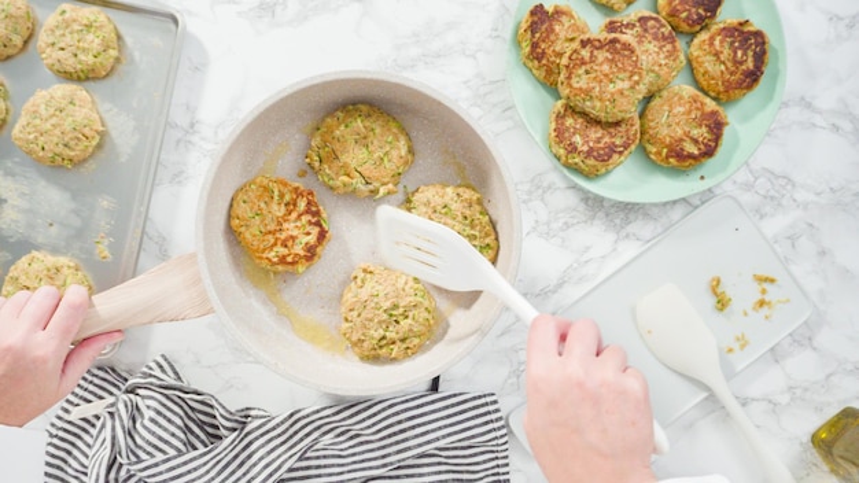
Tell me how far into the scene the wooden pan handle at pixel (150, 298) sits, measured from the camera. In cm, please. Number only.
97.1
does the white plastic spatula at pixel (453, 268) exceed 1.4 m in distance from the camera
Nope.
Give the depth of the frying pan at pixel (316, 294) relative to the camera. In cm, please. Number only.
103.9
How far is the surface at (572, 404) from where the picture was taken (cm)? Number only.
91.6
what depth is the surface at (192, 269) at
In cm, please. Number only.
97.8
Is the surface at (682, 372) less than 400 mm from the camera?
Nope.
